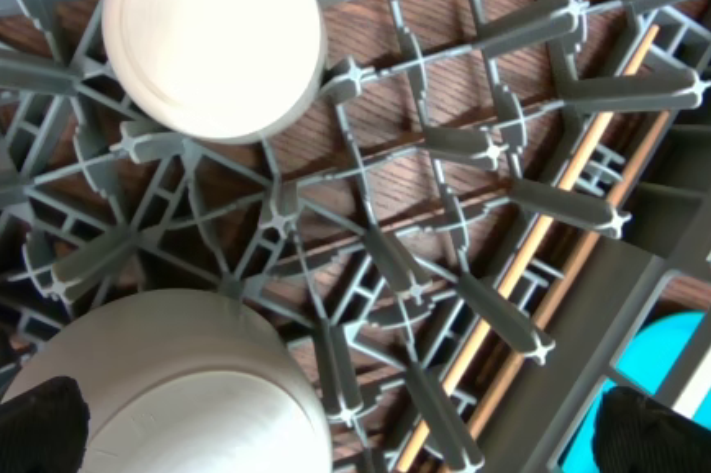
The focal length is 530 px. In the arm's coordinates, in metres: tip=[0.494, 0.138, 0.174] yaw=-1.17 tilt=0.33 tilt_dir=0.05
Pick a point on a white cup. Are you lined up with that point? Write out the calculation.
White cup: pixel (210, 30)
Where the gripper would land: (300, 237)
Gap right in the picture: about -0.027 m
Gap up in the picture: about 0.074 m
Picture right, in the arm's axes = (cos(yaw), sin(yaw)) = (cos(-1.17), sin(-1.17)) = (0.390, -0.921)
Picture up, in the arm's axes = (-sin(yaw), cos(yaw)) = (0.921, 0.390)
Move = gap right * picture right + gap up * picture up = -0.027 * (0.390, -0.921) + 0.074 * (0.921, 0.390) = (0.058, 0.054) m
Goal = tip + move = (0.494, 0.138) + (0.058, 0.054) = (0.552, 0.192) m
Length of the move = sqrt(0.058^2 + 0.054^2) = 0.079 m
Lined up (within 0.02 m)? 0.079 >= 0.02, so no
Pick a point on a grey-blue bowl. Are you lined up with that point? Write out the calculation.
Grey-blue bowl: pixel (169, 406)
Where the gripper would land: (300, 237)
Gap right in the picture: about -0.043 m
Gap up in the picture: about -0.032 m
Picture right, in the arm's axes = (cos(yaw), sin(yaw)) = (cos(-1.17), sin(-1.17)) = (0.390, -0.921)
Picture up, in the arm's axes = (-sin(yaw), cos(yaw)) = (0.921, 0.390)
Move = gap right * picture right + gap up * picture up = -0.043 * (0.390, -0.921) + (-0.032) * (0.921, 0.390) = (-0.046, 0.027) m
Goal = tip + move = (0.494, 0.138) + (-0.046, 0.027) = (0.448, 0.165) m
Length of the move = sqrt((-0.046)^2 + 0.027^2) = 0.053 m
Lined up (within 0.02 m)? 0.053 >= 0.02, so no
